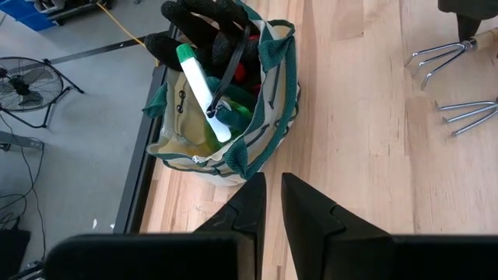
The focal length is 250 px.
(1) Needed: the hand-frame displacement taking the fingertips to the green spray bottle at (204, 88). [centimeters] Round it. Format: JSON Use signs: + is right and down and forward.
Solution: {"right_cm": -5, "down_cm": -2, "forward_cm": 12}
